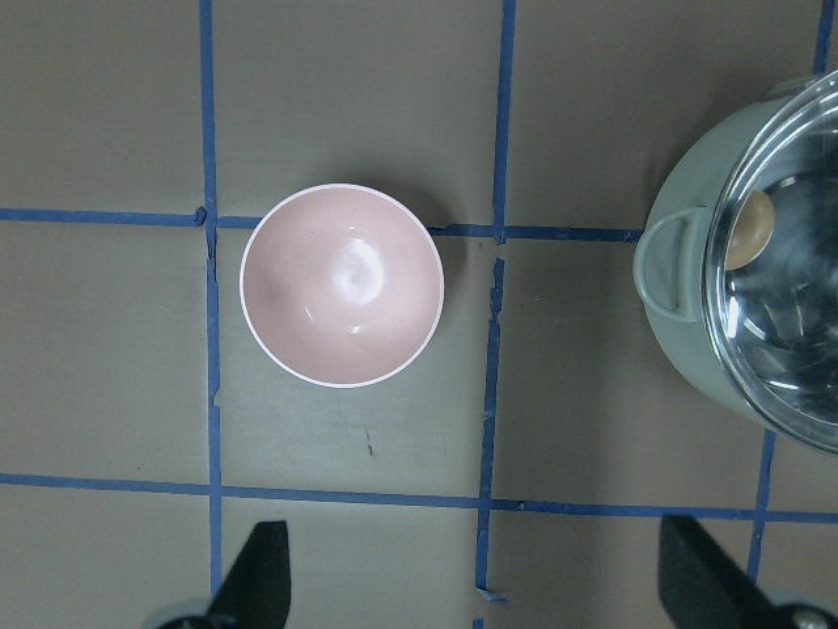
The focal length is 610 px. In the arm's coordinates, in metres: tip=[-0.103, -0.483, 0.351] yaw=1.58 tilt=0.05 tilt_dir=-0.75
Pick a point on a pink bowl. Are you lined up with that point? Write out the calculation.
Pink bowl: pixel (342, 287)
Going straight down, the gripper lands at: (453, 323)
Error right in the image ≈ -0.092 m
Error up in the image ≈ 0.033 m
Image right, in the arm's axes = (cos(yaw), sin(yaw)) = (cos(1.58), sin(1.58)) = (-0.009, 1.000)
Image up, in the arm's axes = (-sin(yaw), cos(yaw)) = (-1.000, -0.009)
Move = error right * image right + error up * image up = -0.092 * (-0.009, 1.000) + 0.033 * (-1.000, -0.009) = (-0.032, -0.092) m
New position = tip + move = (-0.103, -0.483) + (-0.032, -0.092) = (-0.135, -0.575) m
Length of the move = sqrt((-0.032)^2 + (-0.092)^2) = 0.097 m
Lined up (within 0.02 m)? 0.097 >= 0.02, so no
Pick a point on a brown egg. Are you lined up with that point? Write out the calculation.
Brown egg: pixel (754, 222)
Going straight down, the gripper lands at: (453, 323)
Error right in the image ≈ 0.208 m
Error up in the image ≈ 0.082 m
Image right, in the arm's axes = (cos(yaw), sin(yaw)) = (cos(1.58), sin(1.58)) = (-0.009, 1.000)
Image up, in the arm's axes = (-sin(yaw), cos(yaw)) = (-1.000, -0.009)
Move = error right * image right + error up * image up = 0.208 * (-0.009, 1.000) + 0.082 * (-1.000, -0.009) = (-0.084, 0.207) m
New position = tip + move = (-0.103, -0.483) + (-0.084, 0.207) = (-0.187, -0.276) m
Length of the move = sqrt((-0.084)^2 + 0.207^2) = 0.223 m
Lined up (within 0.02 m)? 0.223 >= 0.02, so no
